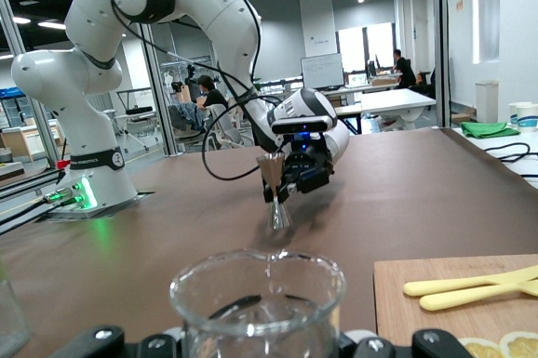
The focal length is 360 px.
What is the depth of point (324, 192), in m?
0.835
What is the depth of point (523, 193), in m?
0.672
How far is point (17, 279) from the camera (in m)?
0.603
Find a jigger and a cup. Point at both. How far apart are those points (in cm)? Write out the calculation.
Jigger: pixel (275, 185), depth: about 58.0 cm
Cup: pixel (255, 327), depth: about 10.0 cm
Gap across the image: about 4.3 cm
Depth gap = 58.0 - 10.0 = 48.0 cm
Total distance = sqrt(gap across the image^2 + depth gap^2) = sqrt(4.3^2 + 48.0^2) = 48.2 cm
